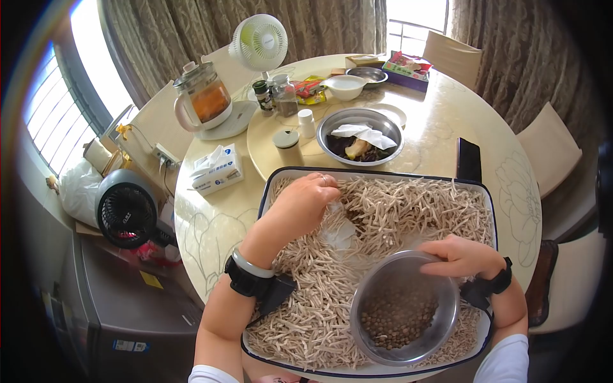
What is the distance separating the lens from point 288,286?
0.826 feet

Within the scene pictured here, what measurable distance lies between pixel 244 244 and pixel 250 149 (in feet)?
0.948

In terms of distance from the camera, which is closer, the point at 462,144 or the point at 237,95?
the point at 462,144

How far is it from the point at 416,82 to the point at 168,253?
150.6 centimetres

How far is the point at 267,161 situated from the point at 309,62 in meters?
0.687

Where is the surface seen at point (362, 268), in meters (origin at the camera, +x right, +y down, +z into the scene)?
(0.078, 0.129, 0.291)

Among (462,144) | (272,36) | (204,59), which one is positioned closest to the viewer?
(462,144)

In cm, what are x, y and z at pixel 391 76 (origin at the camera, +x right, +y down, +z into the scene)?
(26.5, -38.1, 55.1)

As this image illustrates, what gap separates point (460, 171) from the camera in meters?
0.349

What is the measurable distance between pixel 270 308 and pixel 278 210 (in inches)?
6.06

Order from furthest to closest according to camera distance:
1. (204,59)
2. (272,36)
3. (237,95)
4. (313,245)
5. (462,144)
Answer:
(204,59) → (237,95) → (272,36) → (462,144) → (313,245)

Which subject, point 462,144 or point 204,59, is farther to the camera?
point 204,59

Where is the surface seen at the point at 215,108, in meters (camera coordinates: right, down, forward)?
(-0.310, -0.254, 0.526)

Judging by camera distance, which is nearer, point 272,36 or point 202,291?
point 202,291

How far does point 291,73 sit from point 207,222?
723mm

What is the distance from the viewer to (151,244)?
2.658 ft

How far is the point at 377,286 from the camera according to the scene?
26.2 cm

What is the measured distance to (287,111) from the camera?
50.7 cm

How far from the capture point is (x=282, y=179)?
37.3 centimetres

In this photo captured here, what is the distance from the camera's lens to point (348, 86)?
490 millimetres

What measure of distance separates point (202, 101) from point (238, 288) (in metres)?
0.553

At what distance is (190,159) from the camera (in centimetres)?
55.2

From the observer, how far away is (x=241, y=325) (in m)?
0.225
